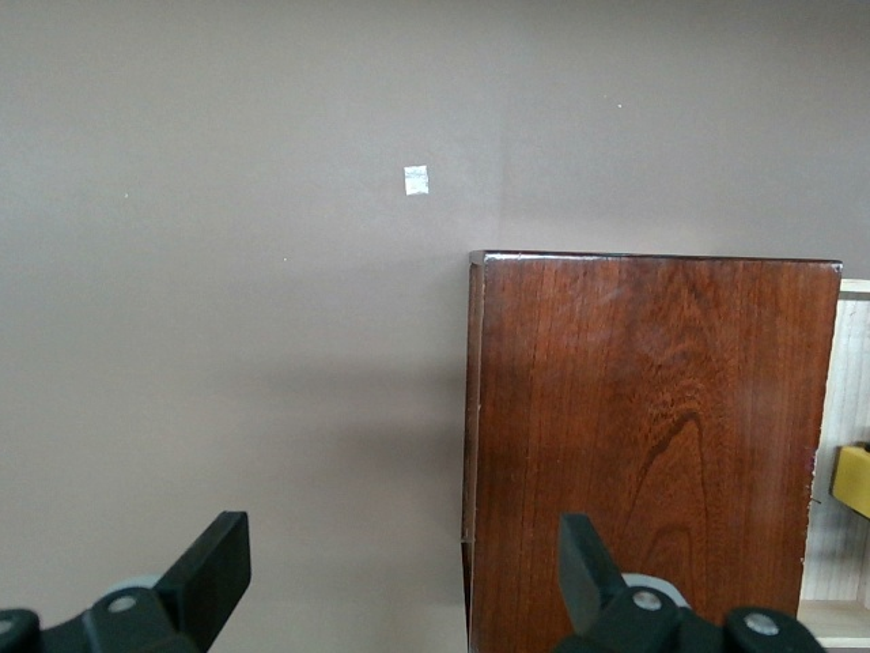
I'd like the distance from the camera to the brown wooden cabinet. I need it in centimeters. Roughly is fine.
approx. 38 centimeters
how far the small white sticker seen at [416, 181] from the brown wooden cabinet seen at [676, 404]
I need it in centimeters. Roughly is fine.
approx. 34 centimeters
